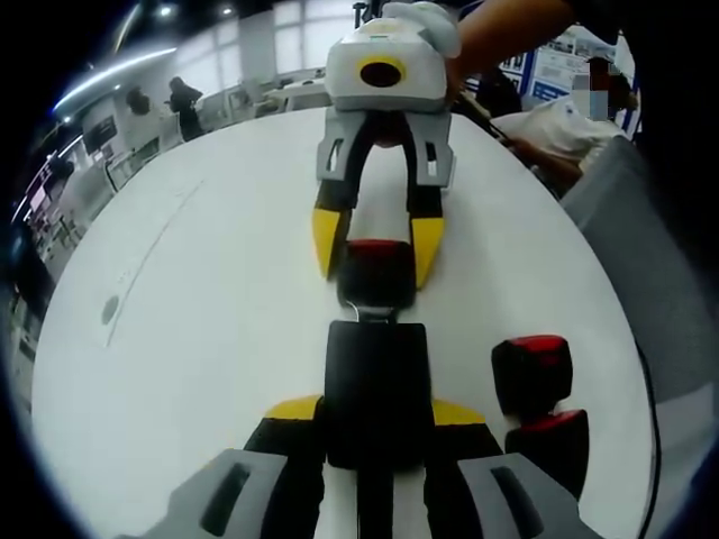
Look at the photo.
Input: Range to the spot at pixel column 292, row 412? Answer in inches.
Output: I'd estimate 3.4 in.
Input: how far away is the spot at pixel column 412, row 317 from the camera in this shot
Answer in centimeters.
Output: It's 15.6 cm away.
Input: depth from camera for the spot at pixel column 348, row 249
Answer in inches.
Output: 6.3 in from the camera.
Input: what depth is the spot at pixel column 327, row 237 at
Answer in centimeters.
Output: Somewhere near 16.3 cm.
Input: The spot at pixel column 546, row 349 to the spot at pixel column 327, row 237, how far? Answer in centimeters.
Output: About 16.0 cm.
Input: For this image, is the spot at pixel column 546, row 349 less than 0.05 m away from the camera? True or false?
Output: False
